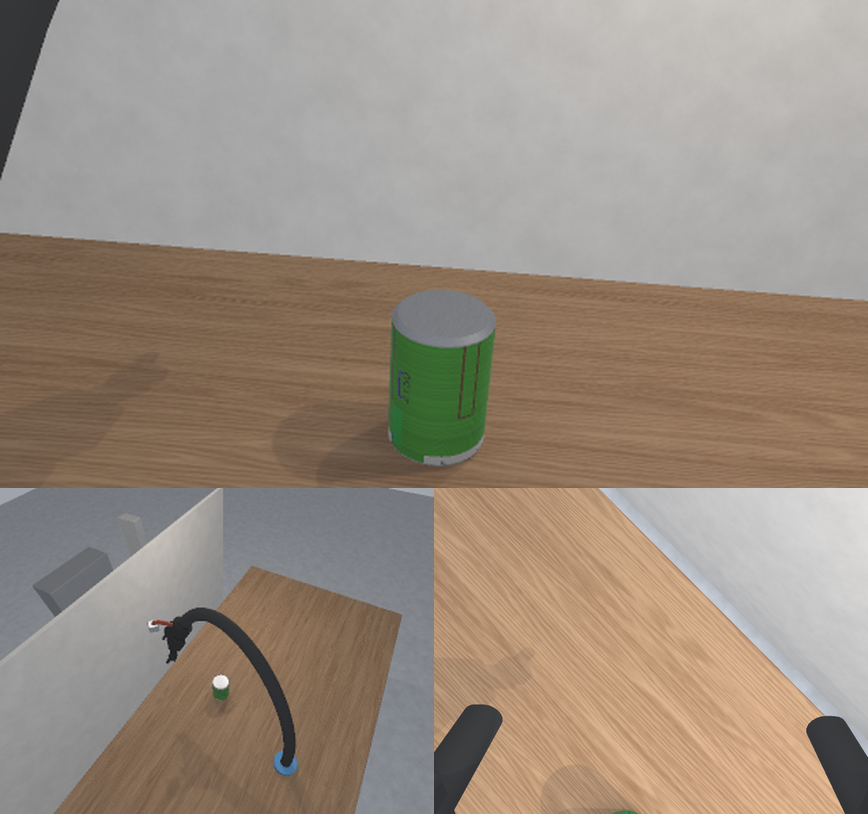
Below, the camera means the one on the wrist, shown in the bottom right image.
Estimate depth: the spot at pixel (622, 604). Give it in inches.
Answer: 18.6 in or so.
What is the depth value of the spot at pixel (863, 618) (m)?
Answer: About 0.655 m from the camera.
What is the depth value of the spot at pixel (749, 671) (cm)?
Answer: Depth: 46.2 cm.
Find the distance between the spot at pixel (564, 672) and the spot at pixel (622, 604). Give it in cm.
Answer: roughly 11.6 cm
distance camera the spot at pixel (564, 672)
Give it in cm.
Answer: It's about 46.9 cm away.
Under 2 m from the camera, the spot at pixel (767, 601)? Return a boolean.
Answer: true
